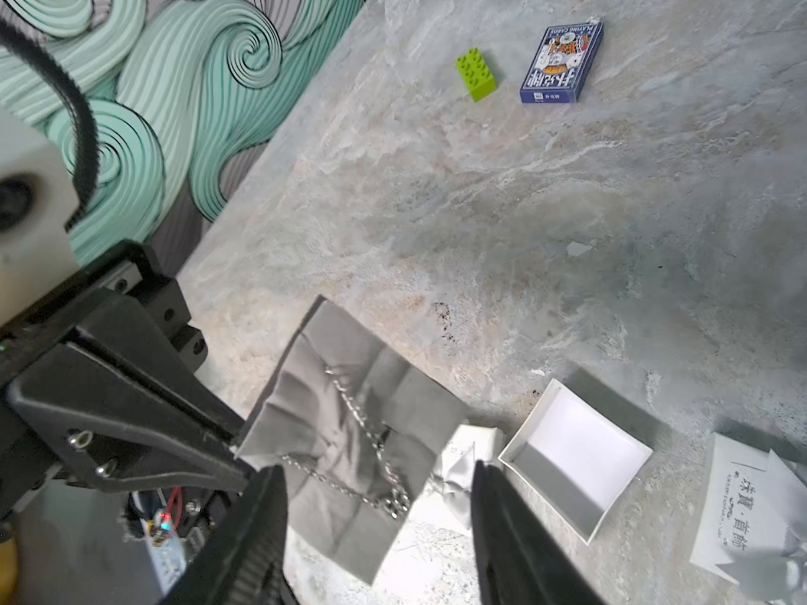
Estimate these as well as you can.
Prompt: how much further does the gripper need to advance to be level with the box @ (569, 451)
Response: 15.3cm

Prompt: What's the sideways correction so the jaws line up with the box @ (569, 451)?
Response: right by 15.2cm

